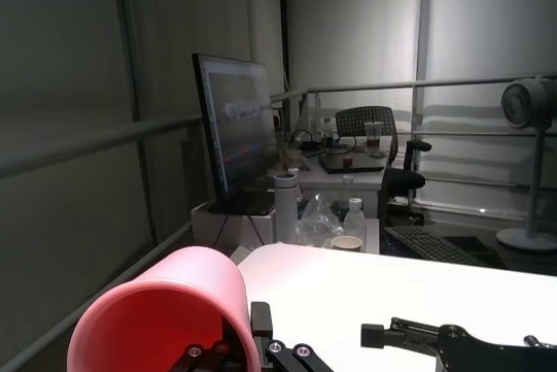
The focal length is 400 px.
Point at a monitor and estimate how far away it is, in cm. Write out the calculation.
Pixel: (233, 87)
Endpoints: (228, 58), (249, 182)
Apparent span = √((249 − 228)² + (182 − 58)²) = 126 px
Physical span ≈ 36.1 cm
Distance from the camera = focal length × physical span / apparent span = 400 × 36.1 / 126 = 114.6 cm
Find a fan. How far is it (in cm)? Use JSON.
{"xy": [528, 98], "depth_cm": 206.1}
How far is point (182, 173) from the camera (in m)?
1.488
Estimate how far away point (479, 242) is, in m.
1.179
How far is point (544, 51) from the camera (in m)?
2.302
